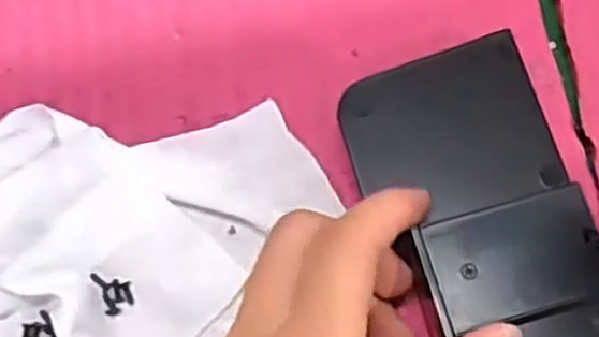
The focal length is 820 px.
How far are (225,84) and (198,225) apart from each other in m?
0.059

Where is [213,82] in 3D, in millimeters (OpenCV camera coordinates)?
(-32, -33, 324)

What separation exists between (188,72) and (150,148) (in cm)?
3.5

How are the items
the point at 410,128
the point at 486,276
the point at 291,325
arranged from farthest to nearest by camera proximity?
the point at 410,128
the point at 486,276
the point at 291,325

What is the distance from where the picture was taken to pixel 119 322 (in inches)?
11.48

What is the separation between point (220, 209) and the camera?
30.0 cm

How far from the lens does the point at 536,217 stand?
0.876 feet

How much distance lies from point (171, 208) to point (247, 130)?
4.1 cm

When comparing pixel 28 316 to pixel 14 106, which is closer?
pixel 28 316

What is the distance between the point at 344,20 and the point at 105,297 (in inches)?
5.42

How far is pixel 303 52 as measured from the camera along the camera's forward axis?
32.4 centimetres

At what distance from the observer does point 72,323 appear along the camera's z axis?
0.929 ft

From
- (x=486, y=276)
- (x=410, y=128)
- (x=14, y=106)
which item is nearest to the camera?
(x=486, y=276)

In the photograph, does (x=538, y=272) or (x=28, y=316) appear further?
(x=28, y=316)

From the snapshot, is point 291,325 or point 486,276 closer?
point 291,325

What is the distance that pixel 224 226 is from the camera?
0.300 m

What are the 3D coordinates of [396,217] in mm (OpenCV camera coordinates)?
(30, 15, 250)

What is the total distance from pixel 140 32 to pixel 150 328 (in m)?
0.117

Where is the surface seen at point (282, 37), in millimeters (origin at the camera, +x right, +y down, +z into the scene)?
(-6, -52, 328)

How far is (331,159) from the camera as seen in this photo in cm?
30.5

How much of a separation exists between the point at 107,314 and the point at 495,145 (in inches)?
5.77

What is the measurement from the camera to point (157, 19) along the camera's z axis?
334 millimetres

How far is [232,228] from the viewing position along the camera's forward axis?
0.299 m
